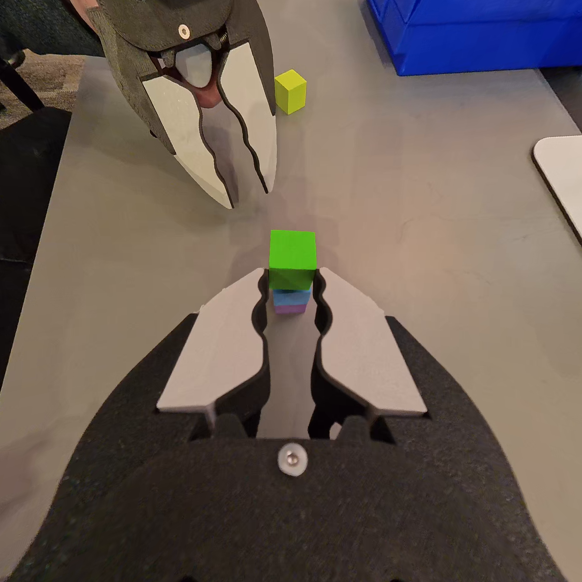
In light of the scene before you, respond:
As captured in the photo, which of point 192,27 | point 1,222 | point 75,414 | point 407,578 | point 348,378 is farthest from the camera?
point 1,222

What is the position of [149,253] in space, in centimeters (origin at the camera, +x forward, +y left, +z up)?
(21.8, 12.6, 3.4)

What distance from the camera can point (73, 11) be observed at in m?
0.19

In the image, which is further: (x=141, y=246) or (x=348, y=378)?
(x=141, y=246)

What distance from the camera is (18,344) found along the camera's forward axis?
188mm

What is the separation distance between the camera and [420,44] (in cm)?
27.5

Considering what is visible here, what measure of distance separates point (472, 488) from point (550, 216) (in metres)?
0.32

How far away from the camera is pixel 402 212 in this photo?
0.24 meters

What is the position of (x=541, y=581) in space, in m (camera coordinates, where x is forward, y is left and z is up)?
(0.039, -0.040, -0.046)

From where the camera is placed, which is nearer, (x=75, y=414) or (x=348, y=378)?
(x=348, y=378)

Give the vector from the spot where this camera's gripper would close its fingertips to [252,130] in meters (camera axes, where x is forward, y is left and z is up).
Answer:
(0.037, 0.029, 0.108)

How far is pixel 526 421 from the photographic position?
0.18m

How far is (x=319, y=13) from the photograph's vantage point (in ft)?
1.15

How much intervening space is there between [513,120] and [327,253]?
289 millimetres

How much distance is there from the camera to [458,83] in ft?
1.01

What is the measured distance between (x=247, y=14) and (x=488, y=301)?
273 mm

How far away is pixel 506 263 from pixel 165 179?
1.106 feet

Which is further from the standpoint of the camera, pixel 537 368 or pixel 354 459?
pixel 537 368

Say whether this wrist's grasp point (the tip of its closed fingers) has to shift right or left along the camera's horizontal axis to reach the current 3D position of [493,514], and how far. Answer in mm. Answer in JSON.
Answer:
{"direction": "right", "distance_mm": 37}

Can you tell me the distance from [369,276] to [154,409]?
0.630 ft

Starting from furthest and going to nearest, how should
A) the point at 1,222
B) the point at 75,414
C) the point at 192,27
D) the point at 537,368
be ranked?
the point at 1,222, the point at 537,368, the point at 75,414, the point at 192,27

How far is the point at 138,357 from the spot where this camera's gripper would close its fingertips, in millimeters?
141

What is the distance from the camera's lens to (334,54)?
1.047ft

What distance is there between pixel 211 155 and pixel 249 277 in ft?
0.40

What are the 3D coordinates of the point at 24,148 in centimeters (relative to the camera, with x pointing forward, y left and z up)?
(28.0, 30.5, 16.3)

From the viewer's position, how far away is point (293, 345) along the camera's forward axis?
19.6 centimetres

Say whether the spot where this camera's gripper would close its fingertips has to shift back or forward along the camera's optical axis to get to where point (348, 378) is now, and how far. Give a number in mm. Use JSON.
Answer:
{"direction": "back", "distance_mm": 73}
